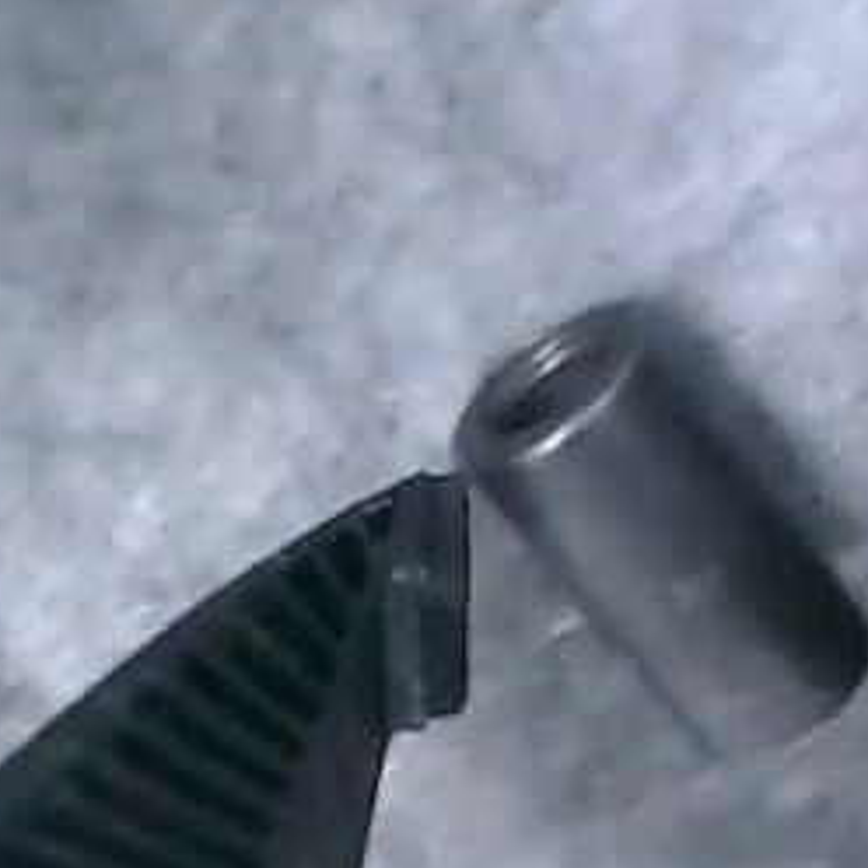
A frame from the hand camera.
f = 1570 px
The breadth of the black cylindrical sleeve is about 0.016 m.
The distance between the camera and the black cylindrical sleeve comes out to 0.116 m.
